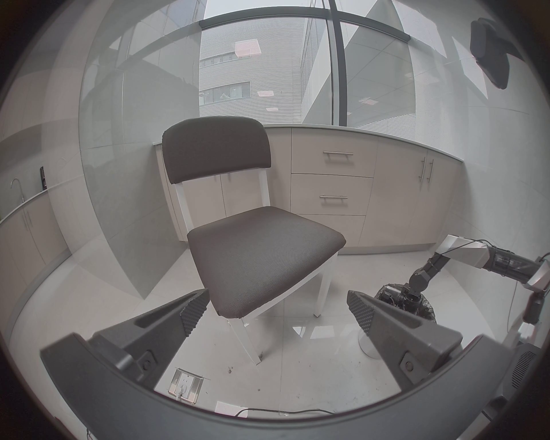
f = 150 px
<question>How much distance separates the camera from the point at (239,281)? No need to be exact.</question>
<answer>10 in</answer>
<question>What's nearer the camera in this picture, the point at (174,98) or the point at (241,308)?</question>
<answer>the point at (241,308)</answer>
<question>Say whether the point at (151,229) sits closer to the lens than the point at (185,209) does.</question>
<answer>no</answer>
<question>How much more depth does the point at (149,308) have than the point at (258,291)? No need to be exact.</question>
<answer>13 in</answer>
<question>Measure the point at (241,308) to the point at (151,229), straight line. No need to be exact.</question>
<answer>32 in</answer>
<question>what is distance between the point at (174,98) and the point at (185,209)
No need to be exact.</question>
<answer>36 in</answer>
